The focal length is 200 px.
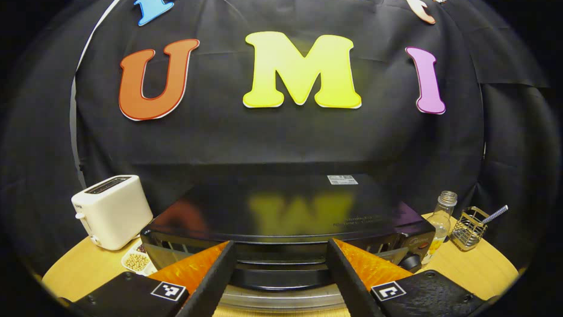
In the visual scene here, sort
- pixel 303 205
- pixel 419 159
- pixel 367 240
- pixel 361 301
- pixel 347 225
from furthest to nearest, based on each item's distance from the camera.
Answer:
pixel 419 159 → pixel 303 205 → pixel 347 225 → pixel 367 240 → pixel 361 301

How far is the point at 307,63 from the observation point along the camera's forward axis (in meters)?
0.461

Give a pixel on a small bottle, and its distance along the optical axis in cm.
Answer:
(441, 218), 21.9 cm

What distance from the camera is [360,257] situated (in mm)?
104

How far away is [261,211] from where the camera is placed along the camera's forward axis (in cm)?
20.2

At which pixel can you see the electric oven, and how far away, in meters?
(286, 220), 0.180 meters

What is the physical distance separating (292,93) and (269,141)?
0.152 meters

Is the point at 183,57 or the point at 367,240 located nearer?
the point at 367,240

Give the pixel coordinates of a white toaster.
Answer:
[111,218]

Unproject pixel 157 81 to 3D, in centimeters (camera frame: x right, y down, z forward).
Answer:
(-36.8, -26.2, 44.1)

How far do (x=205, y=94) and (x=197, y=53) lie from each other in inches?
6.38

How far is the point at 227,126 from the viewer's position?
1.553ft

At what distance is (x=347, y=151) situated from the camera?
0.490 metres

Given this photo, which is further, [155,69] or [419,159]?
[419,159]

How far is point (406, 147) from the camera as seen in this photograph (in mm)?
493

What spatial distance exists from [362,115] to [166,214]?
1.651 feet

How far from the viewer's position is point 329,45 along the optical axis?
45.8cm

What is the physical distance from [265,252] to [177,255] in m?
0.088

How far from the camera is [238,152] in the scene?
481 millimetres

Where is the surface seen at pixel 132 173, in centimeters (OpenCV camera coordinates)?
(-46.9, 4.7, 46.9)

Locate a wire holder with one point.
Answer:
(470, 228)
